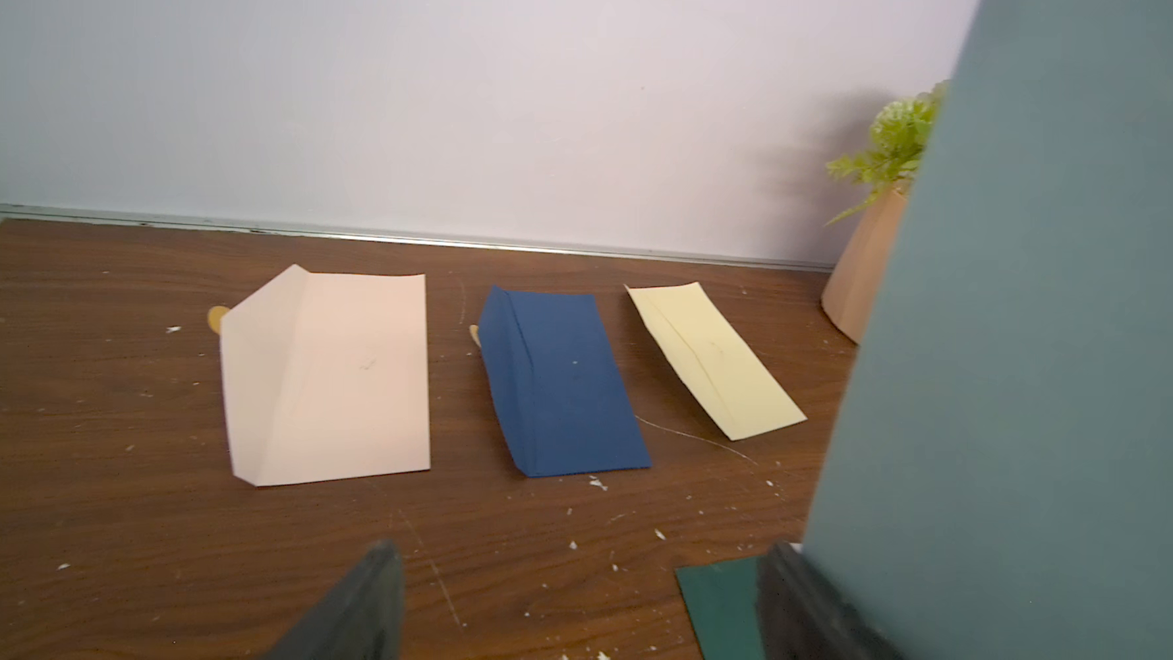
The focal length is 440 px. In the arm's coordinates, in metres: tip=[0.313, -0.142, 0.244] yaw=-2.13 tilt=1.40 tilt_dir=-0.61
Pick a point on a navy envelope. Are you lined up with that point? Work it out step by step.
Navy envelope: pixel (561, 403)
Spot straight below the gripper: below the image
Error right in the image ≈ 0.047 m
Error up in the image ≈ 0.227 m
Image right, in the arm's axes = (cos(yaw), sin(yaw)) = (cos(-2.13), sin(-2.13)) = (-0.531, -0.848)
Image up, in the arm's axes = (-sin(yaw), cos(yaw)) = (0.848, -0.531)
Move = error right × image right + error up × image up = 0.047 × (-0.531, -0.848) + 0.227 × (0.848, -0.531) = (0.168, -0.160) m
New position = tip + move = (0.313, -0.142) + (0.168, -0.160) = (0.481, -0.302) m
Length of the move = √(0.168² + (-0.160)²) = 0.232 m
Lined up (within 0.02 m)? 0.232 ≥ 0.02, so no
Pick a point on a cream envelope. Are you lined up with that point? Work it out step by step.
Cream envelope: pixel (323, 342)
Spot straight below the gripper: below the image
Error right in the image ≈ -0.170 m
Error up in the image ≈ 0.250 m
Image right, in the arm's axes = (cos(yaw), sin(yaw)) = (cos(-2.13), sin(-2.13)) = (-0.531, -0.848)
Image up, in the arm's axes = (-sin(yaw), cos(yaw)) = (0.848, -0.531)
Move = error right × image right + error up × image up = -0.170 × (-0.531, -0.848) + 0.250 × (0.848, -0.531) = (0.302, 0.011) m
New position = tip + move = (0.313, -0.142) + (0.302, 0.011) = (0.615, -0.131) m
Length of the move = √(0.302² + 0.011²) = 0.302 m
Lined up (within 0.02 m)? 0.302 ≥ 0.02, so no
